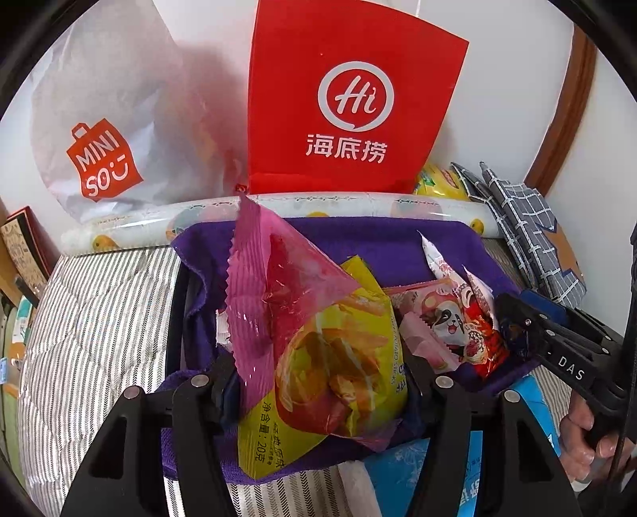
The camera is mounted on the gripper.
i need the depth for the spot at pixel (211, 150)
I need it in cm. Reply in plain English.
That's 24.1 centimeters.
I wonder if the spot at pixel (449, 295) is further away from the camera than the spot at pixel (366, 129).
no
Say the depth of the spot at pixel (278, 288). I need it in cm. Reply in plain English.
8.8 centimeters, roughly.
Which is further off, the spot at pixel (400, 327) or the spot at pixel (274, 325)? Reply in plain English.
It's the spot at pixel (400, 327).
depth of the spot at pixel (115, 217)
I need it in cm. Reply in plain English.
The spot at pixel (115, 217) sits about 19.4 centimeters away.
